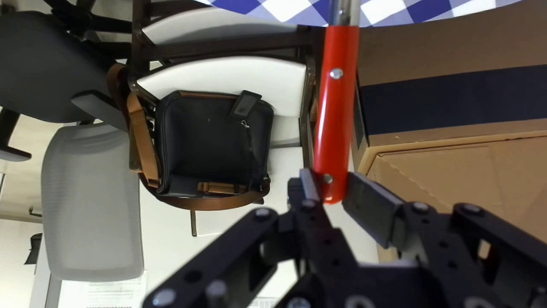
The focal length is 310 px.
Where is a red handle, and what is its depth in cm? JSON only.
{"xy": [336, 93], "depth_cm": 15.4}
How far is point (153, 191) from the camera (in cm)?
92.2
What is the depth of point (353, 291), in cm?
7.6
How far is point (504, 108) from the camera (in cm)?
84.9
